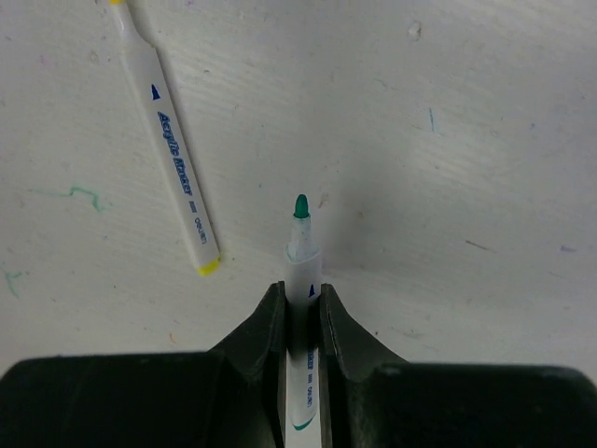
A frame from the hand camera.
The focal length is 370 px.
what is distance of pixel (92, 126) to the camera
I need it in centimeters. around 14.3 centimeters
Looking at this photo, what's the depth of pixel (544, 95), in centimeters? around 11.2 centimeters
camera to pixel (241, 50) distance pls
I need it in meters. around 0.119 meters
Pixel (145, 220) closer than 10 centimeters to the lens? no
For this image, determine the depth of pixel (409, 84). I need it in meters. around 0.116 meters
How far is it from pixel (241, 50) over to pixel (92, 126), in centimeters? around 6.9 centimeters
